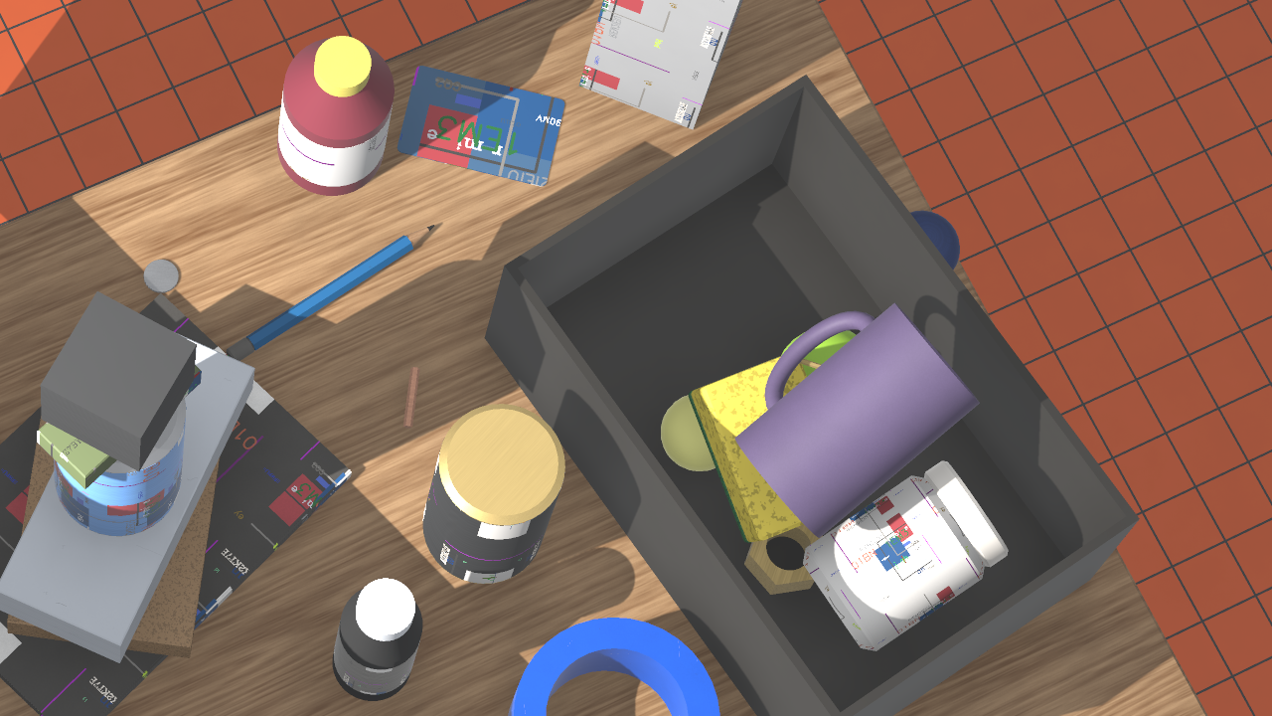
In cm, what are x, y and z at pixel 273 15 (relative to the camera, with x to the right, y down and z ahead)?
(-28.1, -26.5, 339.4)

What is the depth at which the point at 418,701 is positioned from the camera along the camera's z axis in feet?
7.717

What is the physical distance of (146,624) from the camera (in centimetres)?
231.3

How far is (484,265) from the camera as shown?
243.5 centimetres

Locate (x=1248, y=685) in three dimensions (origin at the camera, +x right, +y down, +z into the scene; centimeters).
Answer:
(46.4, 24.8, 331.7)

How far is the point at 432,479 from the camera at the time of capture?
7.602ft

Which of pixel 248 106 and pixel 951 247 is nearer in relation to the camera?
pixel 951 247

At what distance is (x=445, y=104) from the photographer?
96.92 inches

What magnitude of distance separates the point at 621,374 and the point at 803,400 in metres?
0.176

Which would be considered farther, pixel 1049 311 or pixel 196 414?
pixel 1049 311

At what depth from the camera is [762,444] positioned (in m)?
2.272

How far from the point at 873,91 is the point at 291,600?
1.185 m

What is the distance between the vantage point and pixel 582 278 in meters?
2.424

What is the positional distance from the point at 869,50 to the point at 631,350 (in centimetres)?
106.2

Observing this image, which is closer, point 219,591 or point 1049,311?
point 219,591

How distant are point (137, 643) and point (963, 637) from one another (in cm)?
43.6

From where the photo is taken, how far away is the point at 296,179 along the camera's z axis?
7.978 ft
